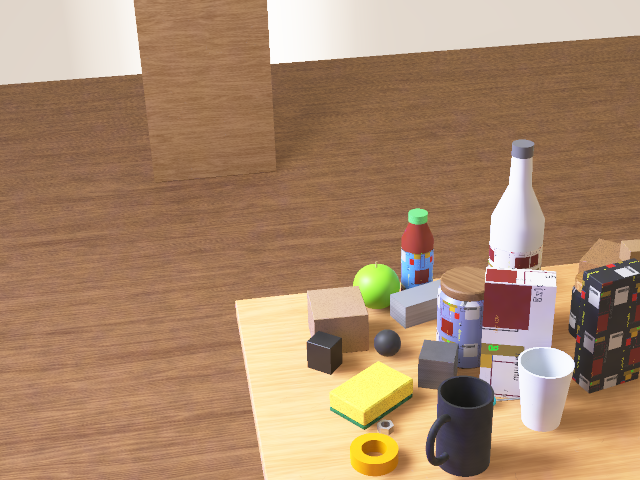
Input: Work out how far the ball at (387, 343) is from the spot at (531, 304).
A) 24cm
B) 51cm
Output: A) 24cm
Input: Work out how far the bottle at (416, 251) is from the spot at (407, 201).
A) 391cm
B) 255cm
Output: B) 255cm
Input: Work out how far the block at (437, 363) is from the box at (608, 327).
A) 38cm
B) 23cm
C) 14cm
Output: B) 23cm
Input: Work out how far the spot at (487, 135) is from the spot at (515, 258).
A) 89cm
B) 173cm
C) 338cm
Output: C) 338cm
